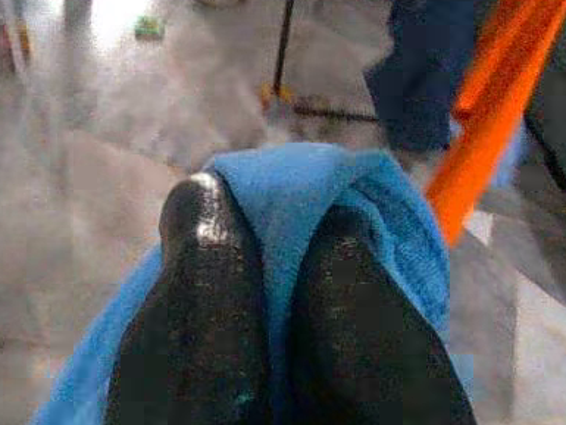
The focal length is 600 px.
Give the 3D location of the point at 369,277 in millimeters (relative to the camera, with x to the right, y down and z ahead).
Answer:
(9, 7, 68)

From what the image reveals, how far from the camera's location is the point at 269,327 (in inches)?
2.66

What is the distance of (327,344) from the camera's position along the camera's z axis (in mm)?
62

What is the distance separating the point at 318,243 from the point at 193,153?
3.970 ft

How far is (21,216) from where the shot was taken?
103.6 centimetres

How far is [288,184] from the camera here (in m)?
0.08

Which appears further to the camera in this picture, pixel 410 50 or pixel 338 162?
pixel 410 50

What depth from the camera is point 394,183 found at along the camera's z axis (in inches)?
3.64

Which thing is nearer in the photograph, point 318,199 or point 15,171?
point 318,199

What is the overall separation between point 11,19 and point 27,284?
0.55m

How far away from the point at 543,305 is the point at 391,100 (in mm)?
611

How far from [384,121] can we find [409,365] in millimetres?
805

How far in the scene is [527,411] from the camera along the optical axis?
1040mm

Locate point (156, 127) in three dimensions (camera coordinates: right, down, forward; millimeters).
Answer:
(-277, -187, 1289)

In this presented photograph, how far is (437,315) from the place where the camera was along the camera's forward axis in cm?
10.0

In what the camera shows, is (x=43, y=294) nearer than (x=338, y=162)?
No

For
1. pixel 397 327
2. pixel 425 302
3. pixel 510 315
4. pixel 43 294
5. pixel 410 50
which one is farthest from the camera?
pixel 510 315

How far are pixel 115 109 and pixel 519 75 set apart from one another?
0.84 metres

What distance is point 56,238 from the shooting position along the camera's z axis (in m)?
1.02

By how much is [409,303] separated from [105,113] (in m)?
1.30

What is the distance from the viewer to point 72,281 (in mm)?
975

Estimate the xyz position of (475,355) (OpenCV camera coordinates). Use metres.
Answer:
(0.326, 0.241, 1.089)

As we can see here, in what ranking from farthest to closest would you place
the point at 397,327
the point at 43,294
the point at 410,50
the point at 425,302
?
the point at 43,294 → the point at 410,50 → the point at 425,302 → the point at 397,327
